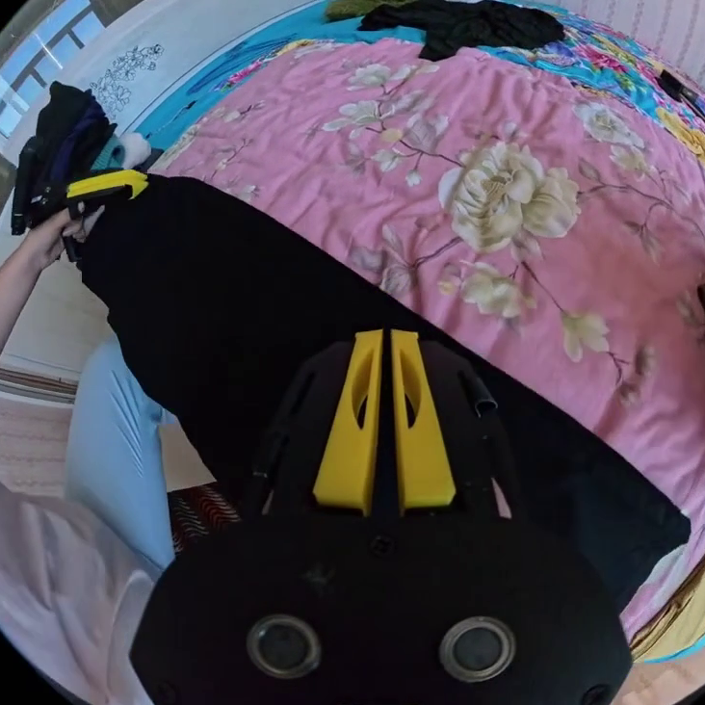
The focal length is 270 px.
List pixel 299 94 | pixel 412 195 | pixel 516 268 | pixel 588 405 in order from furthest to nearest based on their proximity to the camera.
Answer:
pixel 299 94 > pixel 412 195 > pixel 516 268 > pixel 588 405

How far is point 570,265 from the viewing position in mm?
217

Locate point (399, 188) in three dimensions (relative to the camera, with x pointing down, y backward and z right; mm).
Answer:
(-204, -297, 55)

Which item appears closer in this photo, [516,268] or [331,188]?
[516,268]

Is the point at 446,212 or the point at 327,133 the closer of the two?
the point at 446,212

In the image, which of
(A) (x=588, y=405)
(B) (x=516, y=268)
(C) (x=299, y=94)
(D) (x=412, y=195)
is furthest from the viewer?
(C) (x=299, y=94)

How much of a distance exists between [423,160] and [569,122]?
0.264m

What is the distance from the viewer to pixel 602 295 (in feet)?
0.660

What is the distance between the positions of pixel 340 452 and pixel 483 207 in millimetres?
312

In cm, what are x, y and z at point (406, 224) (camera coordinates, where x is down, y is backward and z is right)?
(-14.2, -27.9, 5.9)

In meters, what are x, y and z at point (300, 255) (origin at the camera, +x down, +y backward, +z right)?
(-0.110, -0.298, -0.062)

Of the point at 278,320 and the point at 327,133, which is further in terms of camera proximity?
the point at 327,133

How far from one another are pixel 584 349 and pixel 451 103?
412 millimetres

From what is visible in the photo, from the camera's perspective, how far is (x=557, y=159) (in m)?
0.237

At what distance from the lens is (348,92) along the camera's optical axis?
357 millimetres

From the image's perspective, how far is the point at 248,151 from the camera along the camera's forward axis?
14.89 inches

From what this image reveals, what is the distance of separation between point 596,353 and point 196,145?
806mm

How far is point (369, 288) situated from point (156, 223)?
373 mm

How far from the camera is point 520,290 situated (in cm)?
22.9

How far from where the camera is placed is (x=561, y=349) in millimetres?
206

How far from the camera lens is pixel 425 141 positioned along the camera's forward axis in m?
0.302

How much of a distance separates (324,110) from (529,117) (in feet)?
1.135

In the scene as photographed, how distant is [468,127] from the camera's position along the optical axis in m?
0.285
